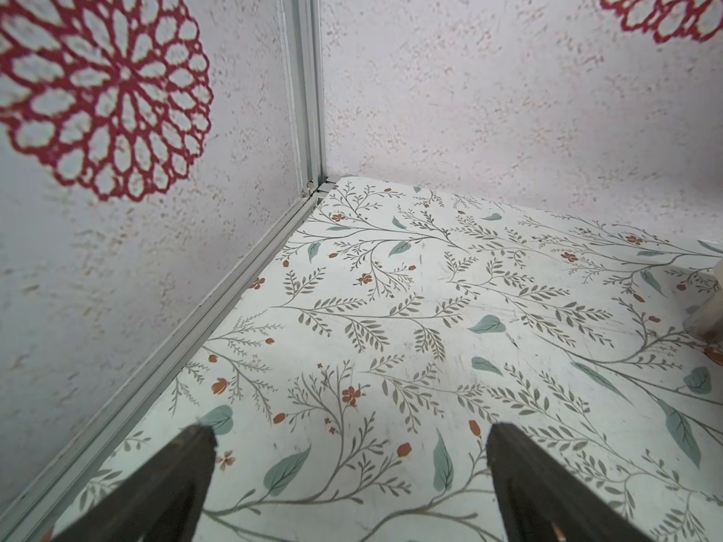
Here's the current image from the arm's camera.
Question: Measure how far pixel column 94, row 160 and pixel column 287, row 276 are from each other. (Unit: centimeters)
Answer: Roughly 16.4 centimeters in a straight line.

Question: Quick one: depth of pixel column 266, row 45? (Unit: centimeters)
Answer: 34.2 centimeters from the camera.

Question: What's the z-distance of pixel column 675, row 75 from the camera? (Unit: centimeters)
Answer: Roughly 29.6 centimeters.

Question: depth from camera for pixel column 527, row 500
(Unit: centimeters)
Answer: It's roughly 8.2 centimeters from the lens.

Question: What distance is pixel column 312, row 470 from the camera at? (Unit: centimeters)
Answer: That's 18.3 centimeters.

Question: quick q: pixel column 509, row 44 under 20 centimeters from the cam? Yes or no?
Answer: No

